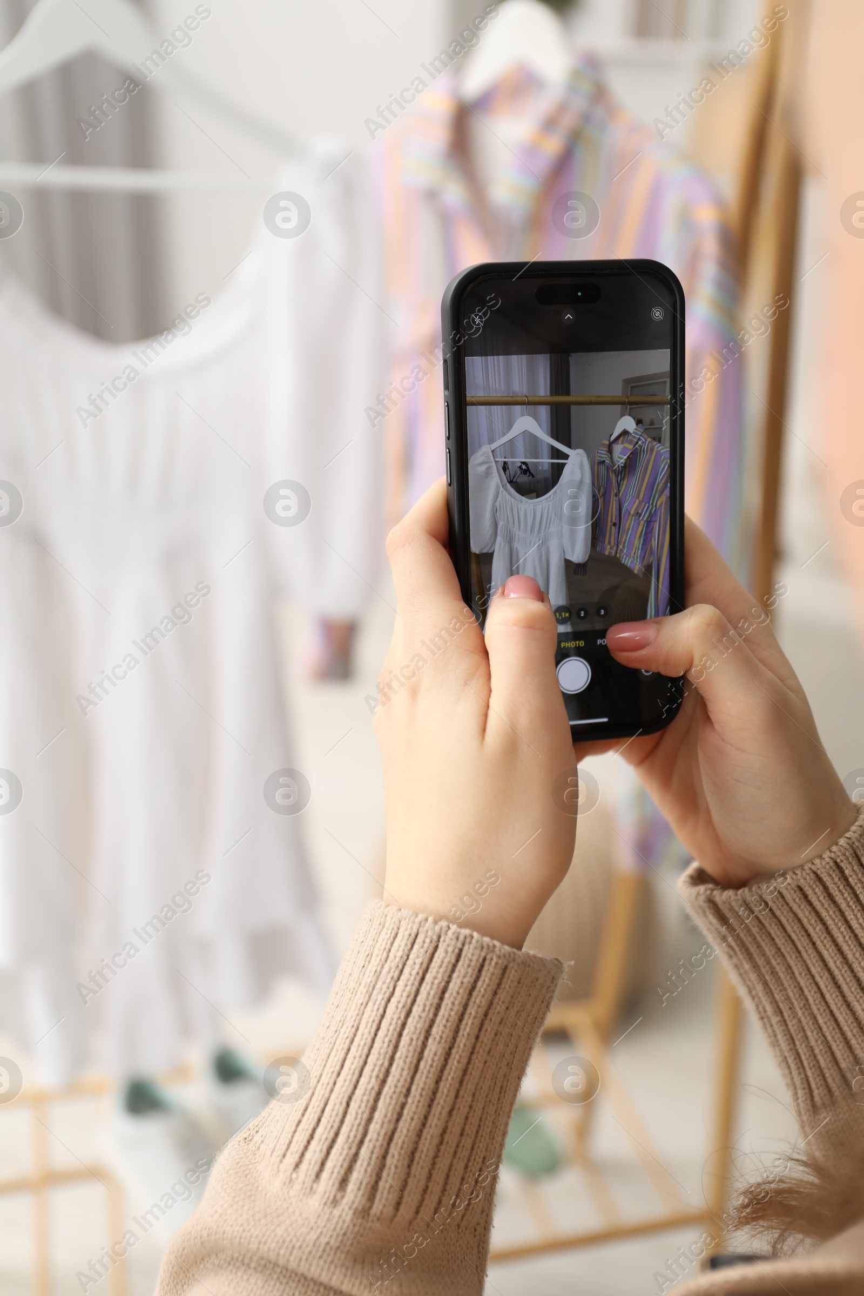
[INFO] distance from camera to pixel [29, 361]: 53.8cm.
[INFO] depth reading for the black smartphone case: 37.3cm.
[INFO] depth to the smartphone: 37.6cm.
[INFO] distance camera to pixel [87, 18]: 52.6cm.
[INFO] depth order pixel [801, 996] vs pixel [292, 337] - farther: Pixel [292, 337].
